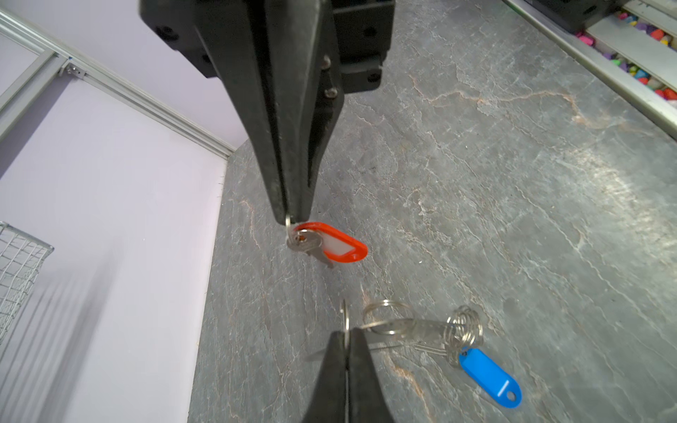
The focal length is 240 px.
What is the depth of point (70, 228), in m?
0.440
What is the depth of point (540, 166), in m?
0.231
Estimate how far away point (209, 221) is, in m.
0.659
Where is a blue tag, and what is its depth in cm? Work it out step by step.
Location: (497, 382)
Opposite edges: (482, 387), (501, 368)
Size in the image = √((501 - 482)² + (387 - 368)²) = 27 px
True size ≈ 2.1 cm
Distance from the camera = focal length · true size / size in the image = 240 · 2.1 / 27 = 18.7 cm
